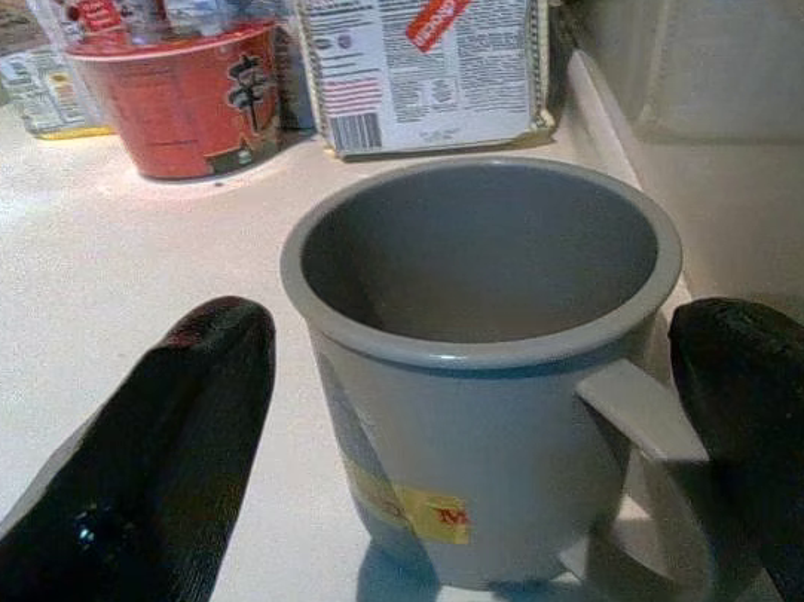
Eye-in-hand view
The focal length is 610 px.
Input: I'd like the distance from the camera to the red cup seen at (189, 104). Use cm.
Output: The distance from the camera to the red cup seen at (189, 104) is 34.6 centimeters.
Input: Camera distance of the mug seen at (477, 402)? Use cm.
Output: The photo places the mug seen at (477, 402) at a depth of 10.2 centimeters.
Input: How wide is the red cup seen at (189, 104) where the fingers would close on it? Use cm.
Output: Edge to edge, the red cup seen at (189, 104) spans 9.9 centimeters.
Input: The mug seen at (477, 402) — real length? Use cm.
Output: The estimated length of the mug seen at (477, 402) is 10.0 centimeters.
